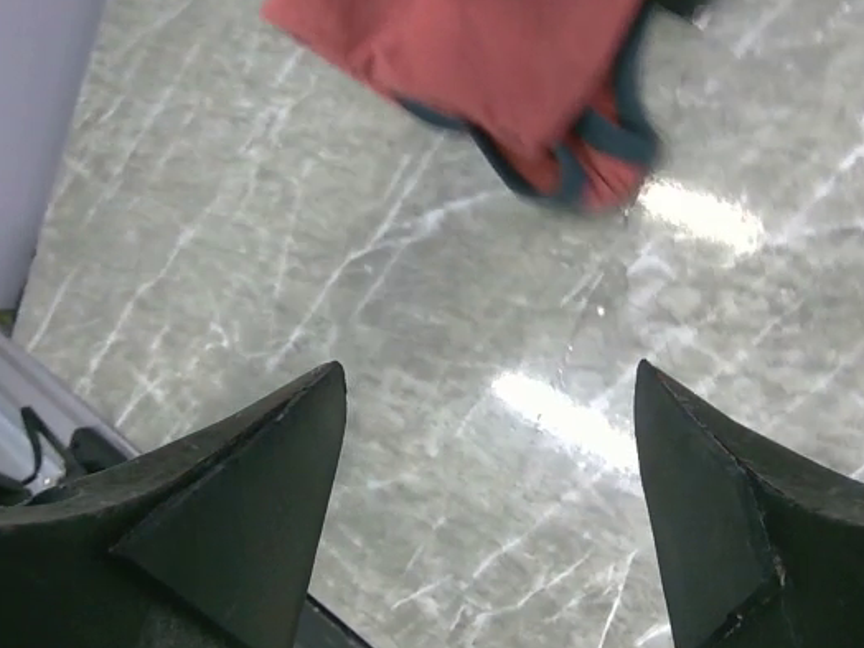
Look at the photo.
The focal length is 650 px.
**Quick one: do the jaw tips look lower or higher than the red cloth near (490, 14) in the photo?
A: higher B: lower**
B: lower

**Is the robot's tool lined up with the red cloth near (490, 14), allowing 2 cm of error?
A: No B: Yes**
A: No

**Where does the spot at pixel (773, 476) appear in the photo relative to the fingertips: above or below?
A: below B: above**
A: below

